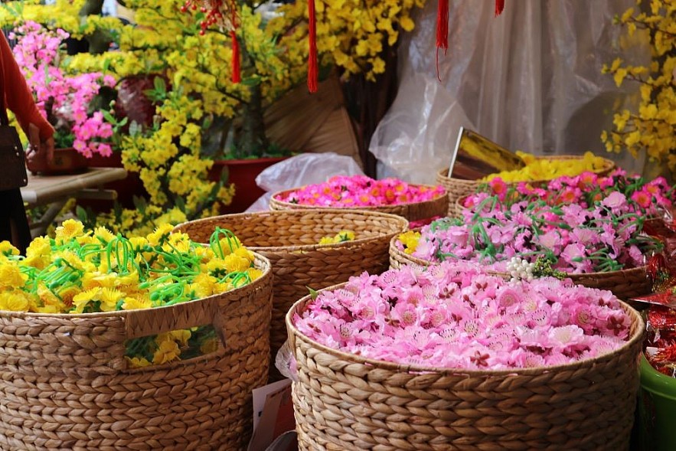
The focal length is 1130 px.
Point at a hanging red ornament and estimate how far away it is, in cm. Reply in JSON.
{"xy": [236, 57], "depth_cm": 229.6}
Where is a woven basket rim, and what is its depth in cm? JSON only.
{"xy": [457, 371], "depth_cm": 130.9}
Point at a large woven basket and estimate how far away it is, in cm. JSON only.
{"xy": [589, 279], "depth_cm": 168.7}
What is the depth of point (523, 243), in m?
1.810
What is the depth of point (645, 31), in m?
3.105
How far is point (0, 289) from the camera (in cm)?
157.0
